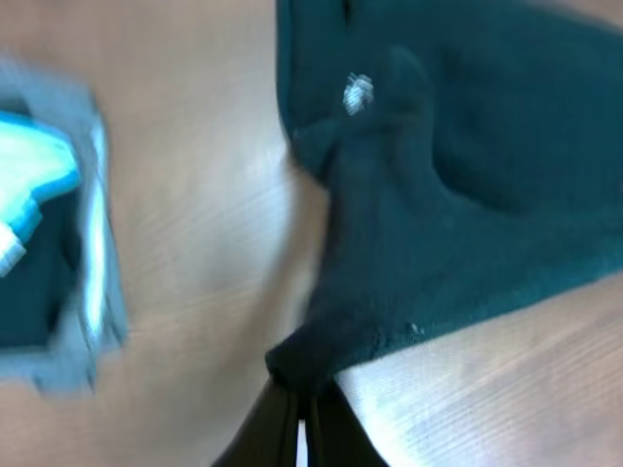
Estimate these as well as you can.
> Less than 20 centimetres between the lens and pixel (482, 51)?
no
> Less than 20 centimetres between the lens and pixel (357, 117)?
no
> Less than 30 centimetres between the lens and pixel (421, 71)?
no
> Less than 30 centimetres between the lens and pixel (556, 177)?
no
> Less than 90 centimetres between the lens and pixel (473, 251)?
yes
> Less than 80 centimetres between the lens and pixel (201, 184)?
yes
